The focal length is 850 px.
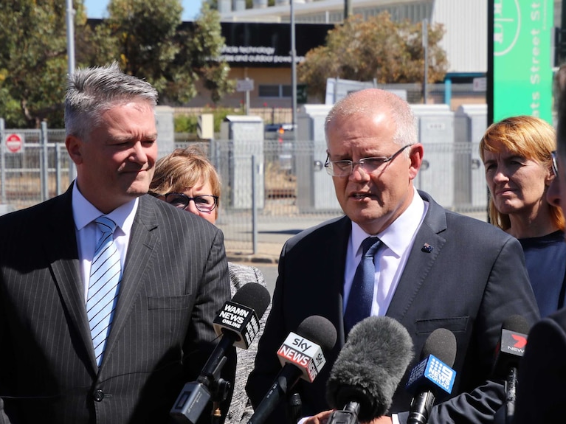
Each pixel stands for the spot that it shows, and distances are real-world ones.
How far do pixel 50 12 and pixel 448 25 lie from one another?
4064cm

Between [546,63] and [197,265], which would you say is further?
[546,63]

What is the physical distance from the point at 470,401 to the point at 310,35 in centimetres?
5275

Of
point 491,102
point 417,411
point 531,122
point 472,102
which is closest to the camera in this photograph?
point 417,411

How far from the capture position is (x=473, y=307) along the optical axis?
307 centimetres

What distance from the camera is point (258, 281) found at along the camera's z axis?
5.27 meters

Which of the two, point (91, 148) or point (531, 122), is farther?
point (531, 122)

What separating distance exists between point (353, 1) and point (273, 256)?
197ft

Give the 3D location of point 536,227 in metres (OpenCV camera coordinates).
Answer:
(1.27, 0.08, 4.25)

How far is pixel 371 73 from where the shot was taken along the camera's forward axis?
45966 millimetres

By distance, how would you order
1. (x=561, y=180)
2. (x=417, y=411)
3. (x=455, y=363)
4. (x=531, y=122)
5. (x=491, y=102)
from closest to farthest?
(x=561, y=180)
(x=417, y=411)
(x=455, y=363)
(x=531, y=122)
(x=491, y=102)

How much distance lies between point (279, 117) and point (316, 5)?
26926 mm

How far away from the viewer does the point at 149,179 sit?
334 centimetres

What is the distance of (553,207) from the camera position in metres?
4.22

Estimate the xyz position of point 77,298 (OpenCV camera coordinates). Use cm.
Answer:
(-76, 32, 316)

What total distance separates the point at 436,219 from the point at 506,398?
3.64 ft

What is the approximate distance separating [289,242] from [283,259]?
0.32ft

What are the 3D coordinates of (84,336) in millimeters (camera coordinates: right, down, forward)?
(-727, 457, 3119)

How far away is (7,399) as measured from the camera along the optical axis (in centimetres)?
317

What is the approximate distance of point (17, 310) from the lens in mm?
3169

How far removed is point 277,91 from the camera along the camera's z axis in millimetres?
60317

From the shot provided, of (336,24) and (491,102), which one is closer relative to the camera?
(491,102)

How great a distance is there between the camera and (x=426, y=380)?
2.30 meters
